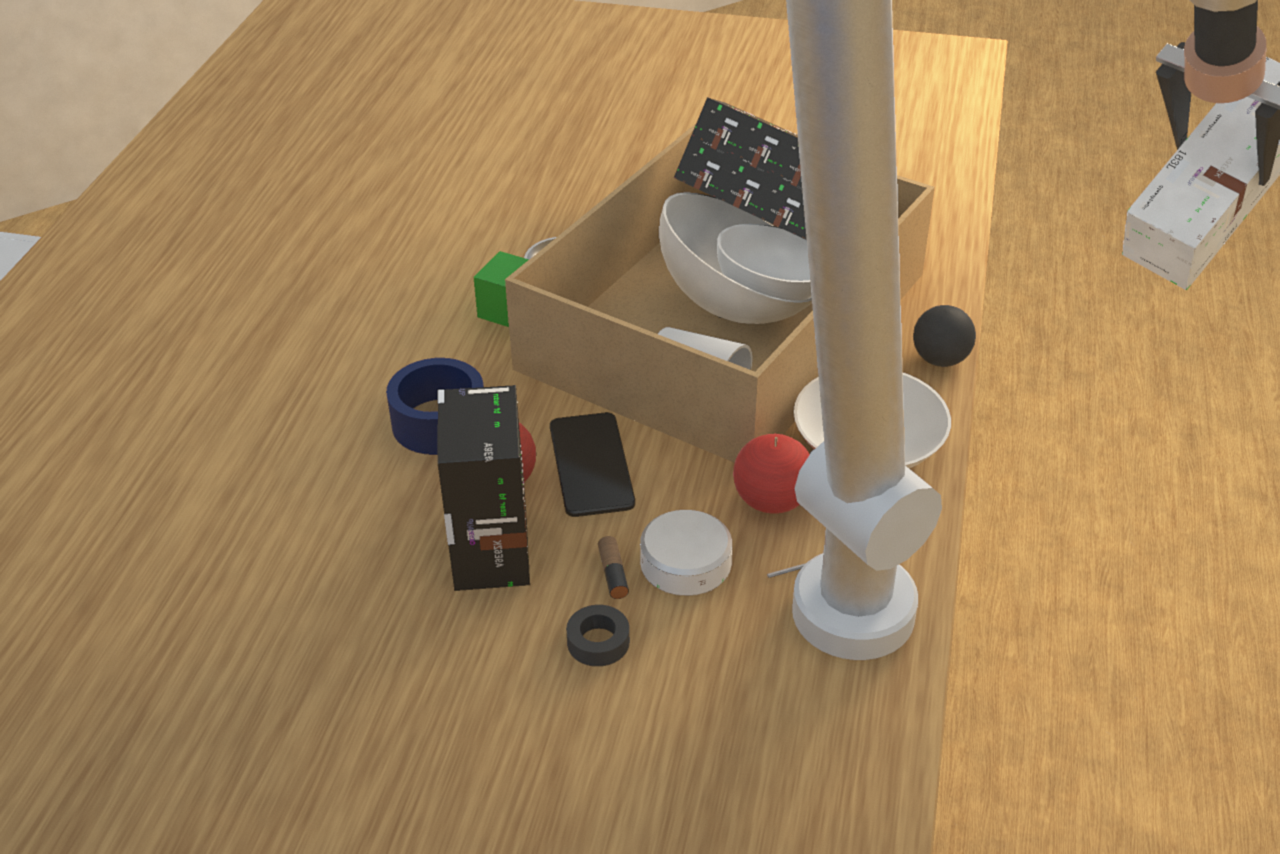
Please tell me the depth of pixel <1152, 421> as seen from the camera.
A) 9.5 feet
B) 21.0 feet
A) 9.5 feet

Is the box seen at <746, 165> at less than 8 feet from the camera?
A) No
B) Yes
B) Yes

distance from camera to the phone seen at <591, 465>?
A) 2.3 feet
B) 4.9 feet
B) 4.9 feet

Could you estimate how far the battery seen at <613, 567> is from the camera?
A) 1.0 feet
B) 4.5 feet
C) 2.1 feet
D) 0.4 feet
B) 4.5 feet

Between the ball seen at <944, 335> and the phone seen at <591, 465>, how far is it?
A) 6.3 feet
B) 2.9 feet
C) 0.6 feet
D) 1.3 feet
D) 1.3 feet

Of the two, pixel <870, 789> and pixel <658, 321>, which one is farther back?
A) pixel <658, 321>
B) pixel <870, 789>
A) pixel <658, 321>

